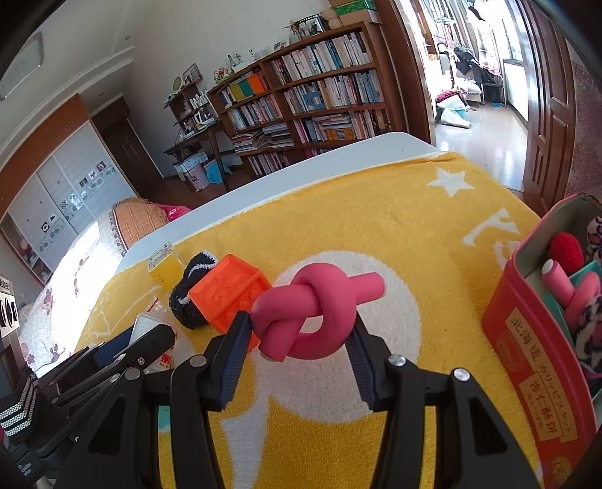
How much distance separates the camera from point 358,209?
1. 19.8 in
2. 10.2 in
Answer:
2
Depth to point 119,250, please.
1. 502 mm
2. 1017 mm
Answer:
2
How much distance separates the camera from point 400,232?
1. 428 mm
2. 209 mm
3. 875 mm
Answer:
2
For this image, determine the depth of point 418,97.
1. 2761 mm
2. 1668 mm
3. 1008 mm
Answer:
3
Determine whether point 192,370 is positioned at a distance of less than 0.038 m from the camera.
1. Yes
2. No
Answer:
2
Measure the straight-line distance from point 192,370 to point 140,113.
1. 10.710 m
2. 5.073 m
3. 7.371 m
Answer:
2
